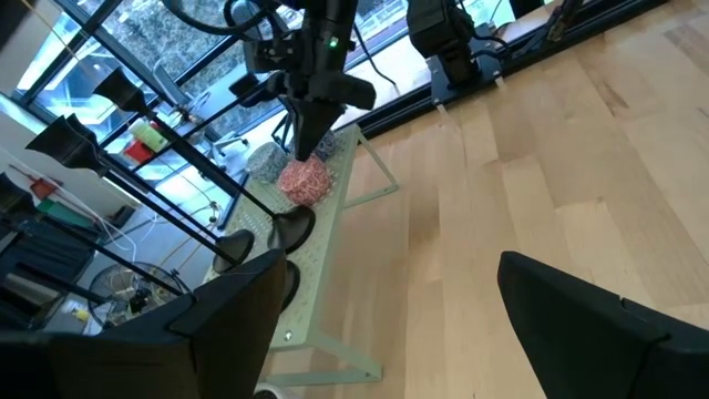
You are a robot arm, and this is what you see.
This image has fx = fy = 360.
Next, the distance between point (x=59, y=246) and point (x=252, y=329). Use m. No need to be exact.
Roughly 4.33 m.
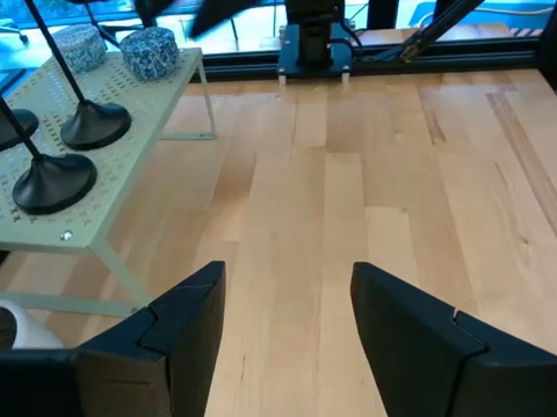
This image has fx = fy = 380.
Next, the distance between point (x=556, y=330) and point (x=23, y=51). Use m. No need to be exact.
Roughly 3.82 m.
